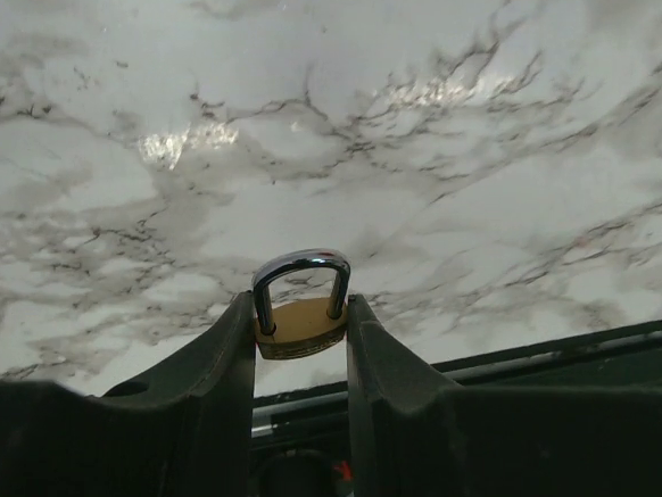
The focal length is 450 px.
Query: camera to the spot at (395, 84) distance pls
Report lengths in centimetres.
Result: Roughly 21.9cm.
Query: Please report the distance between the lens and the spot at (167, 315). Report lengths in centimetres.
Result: Depth: 27.6cm.
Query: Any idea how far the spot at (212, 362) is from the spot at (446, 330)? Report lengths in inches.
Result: The distance is about 10.3in.
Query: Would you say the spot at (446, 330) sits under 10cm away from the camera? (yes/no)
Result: No.
